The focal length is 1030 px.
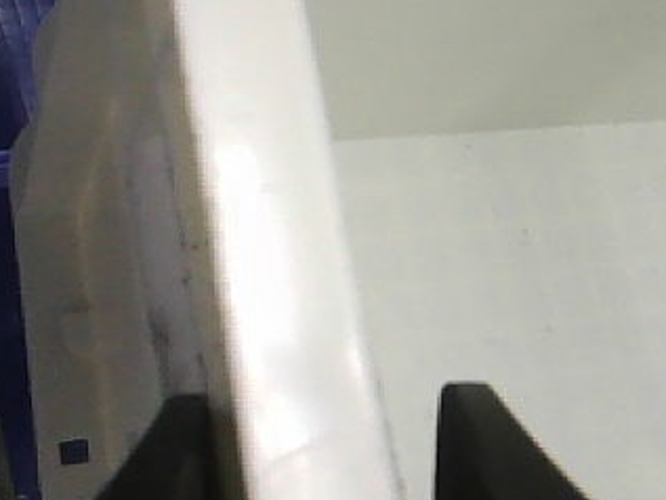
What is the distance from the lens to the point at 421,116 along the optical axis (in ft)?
1.136

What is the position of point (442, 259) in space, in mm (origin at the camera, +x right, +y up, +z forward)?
(36, -3, 345)

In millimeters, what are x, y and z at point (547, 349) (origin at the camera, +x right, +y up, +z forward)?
(71, -33, 348)

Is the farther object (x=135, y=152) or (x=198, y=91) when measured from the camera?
(x=135, y=152)

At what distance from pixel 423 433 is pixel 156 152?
0.207 metres

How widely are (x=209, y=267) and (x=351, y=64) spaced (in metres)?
0.214

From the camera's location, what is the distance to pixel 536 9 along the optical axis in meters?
0.293

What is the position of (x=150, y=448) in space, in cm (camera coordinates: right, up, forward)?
(-1.8, -1.9, 10.1)

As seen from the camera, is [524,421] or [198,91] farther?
[524,421]

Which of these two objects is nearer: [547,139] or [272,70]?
[272,70]

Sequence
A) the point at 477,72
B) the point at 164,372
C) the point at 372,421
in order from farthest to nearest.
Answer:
the point at 477,72, the point at 164,372, the point at 372,421

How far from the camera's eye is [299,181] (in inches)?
4.29

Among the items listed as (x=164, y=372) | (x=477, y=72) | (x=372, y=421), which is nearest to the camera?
(x=372, y=421)

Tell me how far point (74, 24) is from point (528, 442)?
5.11 inches

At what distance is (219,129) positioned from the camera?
0.115 metres

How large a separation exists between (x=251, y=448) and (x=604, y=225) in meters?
0.291

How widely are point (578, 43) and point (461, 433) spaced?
0.780 feet

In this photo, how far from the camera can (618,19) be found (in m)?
0.312

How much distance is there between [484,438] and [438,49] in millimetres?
215

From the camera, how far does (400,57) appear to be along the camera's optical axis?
1.004ft

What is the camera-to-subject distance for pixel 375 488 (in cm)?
9.7

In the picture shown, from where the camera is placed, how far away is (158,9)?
0.126 metres

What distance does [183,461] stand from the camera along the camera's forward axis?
9.9cm
